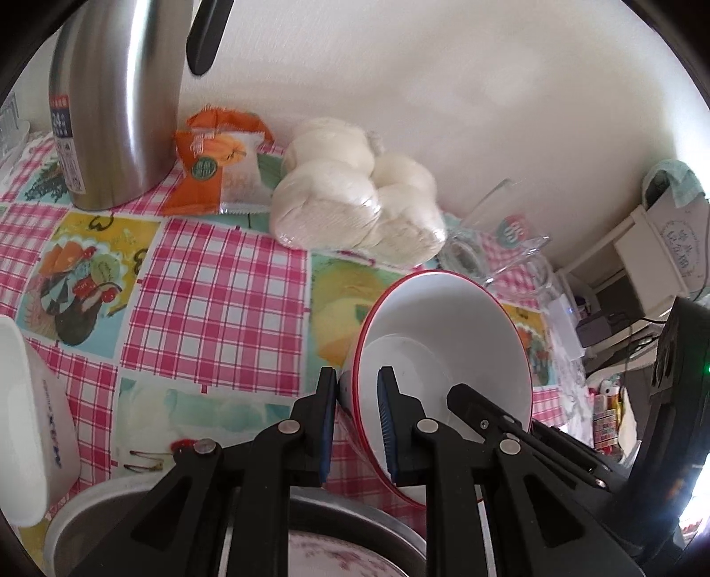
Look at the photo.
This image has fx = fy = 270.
Operator: depth of point (316, 269) relative to point (369, 378), how much more
Measure in cm.
Robot: 6.0 cm.
Operator: Is point (190, 356) or point (266, 220) the nearer one?
Robot: Point (190, 356).
Operator: Kindly provide the distance between point (200, 252) and point (190, 356). Measure in cm.
Robot: 7.9 cm.
Operator: Give me the depth of point (200, 252). Measure in cm.
Robot: 17.8 cm.
Operator: How far does point (327, 377) lie from the point of view of this shot in cm?
Robot: 11.0 cm.
